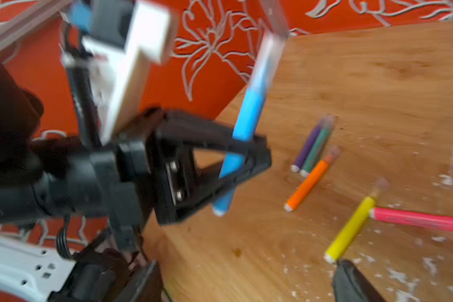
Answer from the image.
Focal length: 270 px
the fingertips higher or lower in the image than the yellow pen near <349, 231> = lower
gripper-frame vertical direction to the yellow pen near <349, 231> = down
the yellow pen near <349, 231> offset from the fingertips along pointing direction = 0.192 m
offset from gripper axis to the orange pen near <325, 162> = 0.135 m right, 0.176 m down
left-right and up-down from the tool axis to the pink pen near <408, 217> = 0.200 m right, 0.162 m down
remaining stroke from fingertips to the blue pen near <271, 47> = 0.116 m
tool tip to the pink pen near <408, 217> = 0.315 m
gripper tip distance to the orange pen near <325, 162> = 0.383 m
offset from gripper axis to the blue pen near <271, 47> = 0.018 m right, 0.048 m up
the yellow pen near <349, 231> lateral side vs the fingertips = right
